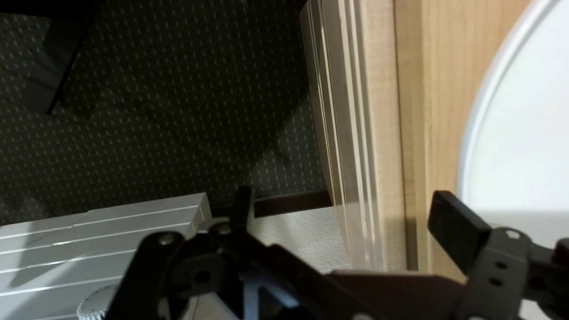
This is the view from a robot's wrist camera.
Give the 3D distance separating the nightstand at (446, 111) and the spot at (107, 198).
roughly 1058 mm

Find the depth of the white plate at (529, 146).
roughly 174 mm

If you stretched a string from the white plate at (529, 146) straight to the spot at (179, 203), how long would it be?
roughly 737 mm

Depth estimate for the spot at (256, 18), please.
roughly 828 mm

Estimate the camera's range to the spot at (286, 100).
roughly 905 mm

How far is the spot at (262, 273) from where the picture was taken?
roughly 87 mm

